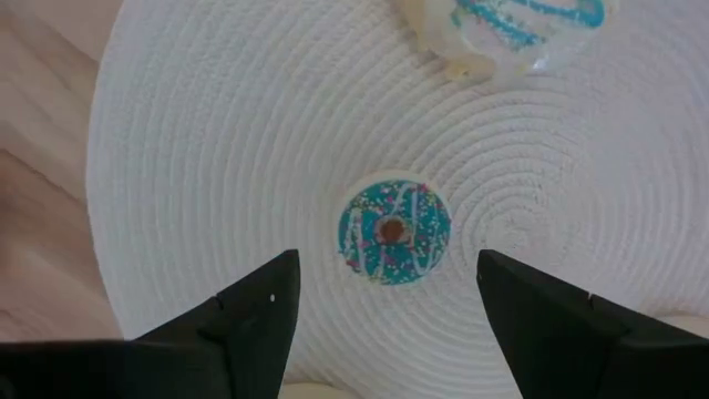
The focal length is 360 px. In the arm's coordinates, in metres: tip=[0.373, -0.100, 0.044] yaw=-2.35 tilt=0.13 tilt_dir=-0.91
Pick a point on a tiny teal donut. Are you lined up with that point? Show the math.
Tiny teal donut: pixel (392, 232)
Going straight down, the gripper lands at: (378, 219)
Gap right in the image: about 0.006 m
Gap up in the image: about -0.006 m
Image right, in the arm's axes = (cos(yaw), sin(yaw)) = (cos(-2.35), sin(-2.35)) = (-0.703, -0.711)
Image up, in the arm's axes = (-sin(yaw), cos(yaw)) = (0.711, -0.703)
Move = gap right * image right + gap up * image up = 0.006 * (-0.703, -0.711) + (-0.006) * (0.711, -0.703) = (-0.008, 0.000) m
Goal = tip + move = (0.373, -0.100) + (-0.008, 0.000) = (0.365, -0.100) m
Length of the move = sqrt((-0.008)^2 + 0.000^2) = 0.008 m
Lined up (within 0.02 m)? 0.008 < 0.02, so yes
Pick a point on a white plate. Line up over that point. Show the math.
White plate: pixel (199, 166)
Going straight down, the gripper lands at: (378, 219)
Gap right in the image: about -0.076 m
Gap up in the image: about 0.024 m
Image right, in the arm's axes = (cos(yaw), sin(yaw)) = (cos(-2.35), sin(-2.35)) = (-0.703, -0.711)
Image up, in the arm's axes = (-sin(yaw), cos(yaw)) = (0.711, -0.703)
Move = gap right * image right + gap up * image up = -0.076 * (-0.703, -0.711) + 0.024 * (0.711, -0.703) = (0.070, 0.037) m
Goal = tip + move = (0.373, -0.100) + (0.070, 0.037) = (0.443, -0.063) m
Length of the move = sqrt(0.070^2 + 0.037^2) = 0.079 m
Lined up to begin with (within 0.02 m)? 0.079 >= 0.02, so no
